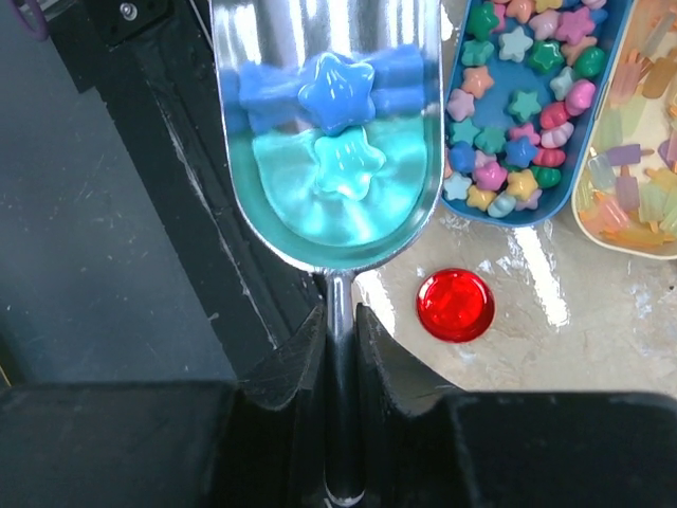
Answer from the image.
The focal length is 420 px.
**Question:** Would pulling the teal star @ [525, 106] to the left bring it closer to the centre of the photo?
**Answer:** yes

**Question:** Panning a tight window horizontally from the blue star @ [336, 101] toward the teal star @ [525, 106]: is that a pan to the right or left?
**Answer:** right

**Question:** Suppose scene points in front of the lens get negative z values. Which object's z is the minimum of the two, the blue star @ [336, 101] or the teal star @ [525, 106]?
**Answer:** the teal star

